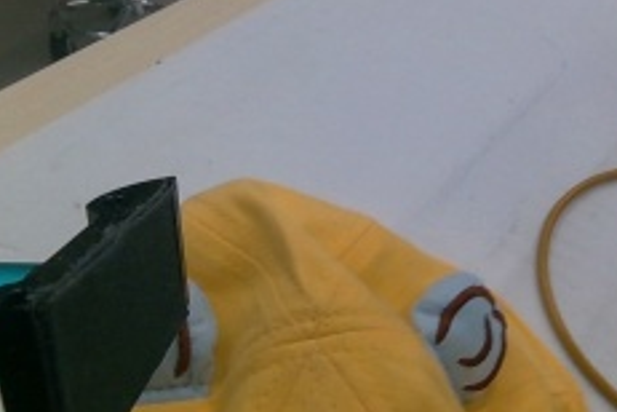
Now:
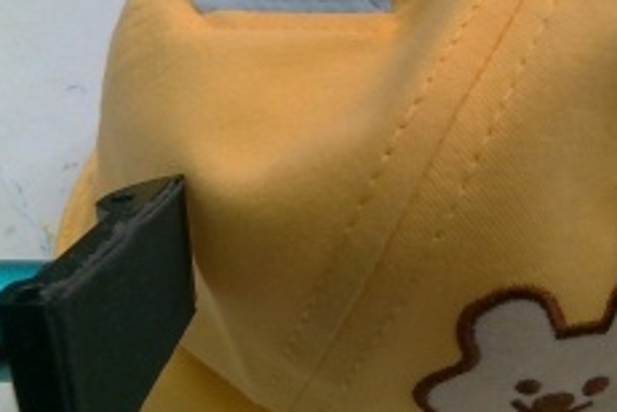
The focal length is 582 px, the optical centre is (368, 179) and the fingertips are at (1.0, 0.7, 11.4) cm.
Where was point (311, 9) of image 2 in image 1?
[151, 400]
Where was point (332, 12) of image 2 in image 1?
[165, 401]
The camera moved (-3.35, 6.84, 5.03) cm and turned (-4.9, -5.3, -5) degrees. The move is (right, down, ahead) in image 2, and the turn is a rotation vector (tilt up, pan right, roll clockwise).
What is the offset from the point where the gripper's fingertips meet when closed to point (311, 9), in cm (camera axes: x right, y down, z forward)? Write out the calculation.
In image 1: (151, 400)
Lens distortion: small
With the camera's turn undone = (151, 400) rotated by (4.9, 5.3, 5) degrees = (200, 323)
Parallax in y = 323 − 9 = 314 px
Pixels from centre = 323 − 179 = 144 px
Depth = (focal length × move down − pixels from centre × move ahead) ÷ parallax = (582 × 6.84 − 144 × 5.03) ÷ 314 = (3980.88 − 724.32) ÷ 314 = 3256.56 ÷ 314 = 10.4 cm
Right of the camera = (x − centre x) × depth ÷ focal length = (311 − 368) × 10.4 ÷ 582 = -1.0 cm
Down from the camera = (y − centre y) × depth ÷ focal length = (9 − 179) × 10.4 ÷ 582 = -3.0 cm
From the fingertips = (right, down, depth) − fingertips = (-1.0, -3.0, 10.4) − (1.0, 0.7, 11.4) = (-2.0, -3.7, -1.0) cm
Between the fingers? no
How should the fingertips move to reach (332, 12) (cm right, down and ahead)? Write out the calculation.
In image 1: (165, 401)
Lens distortion: small
With the camera's turn undone = (165, 401) rotated by (4.9, 5.3, 5) degrees = (213, 325)
Parallax in y = 325 − 12 = 313 px
Pixels from centre = 325 − 179 = 146 px
Depth = (focal length × move down − pixels from centre × move ahead) ÷ parallax = (582 × 6.84 − 146 × 5.03) ÷ 313 = (3980.88 − 734.38) ÷ 313 = 3246.5 ÷ 313 = 10.4 cm
Right of the camera = (x − centre x) × depth ÷ focal length = (332 − 368) × 10.4 ÷ 582 = -0.6 cm
Down from the camera = (y − centre y) × depth ÷ focal length = (12 − 179) × 10.4 ÷ 582 = -3.0 cm
From the fingertips = (right, down, depth) − fingertips = (-0.6, -3.0, 10.4) − (1.0, 0.7, 11.4) = (-1.6, -3.7, -1.0) cm
Between the fingers? no
